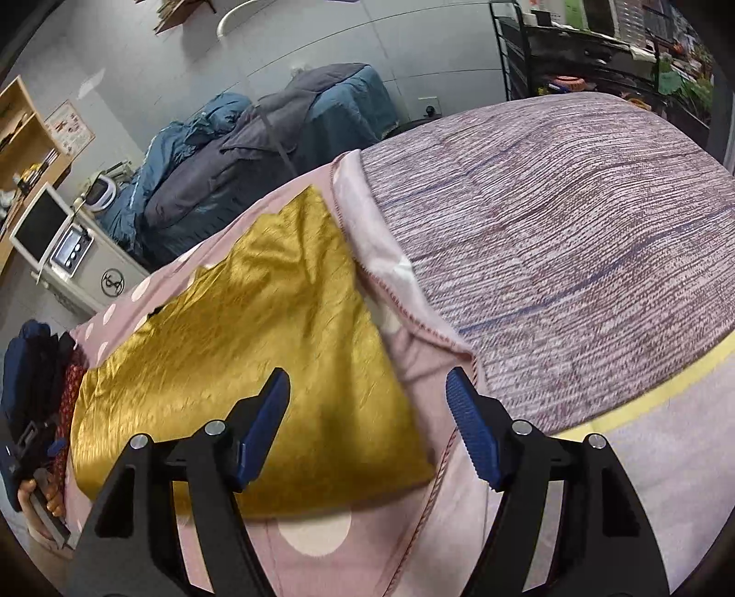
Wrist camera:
Prompt: The striped grey-purple cover @ x=573, y=230 is how far from the camera in mm?
Response: 162 millimetres

Prompt: For my depth test, please say which of point x=200, y=142 and point x=230, y=279 is the farther object.
Response: point x=200, y=142

Prompt: If I'm looking through this camera, how far away is point x=467, y=234 in mm?
Response: 219 millimetres

Prompt: Is point x=340, y=435 farther from the camera than point x=497, y=278? Yes or no?
Response: no

Prompt: Give me the direct distance from point x=340, y=435 to the striped grey-purple cover @ x=573, y=230. (in mm)
Response: 208 millimetres

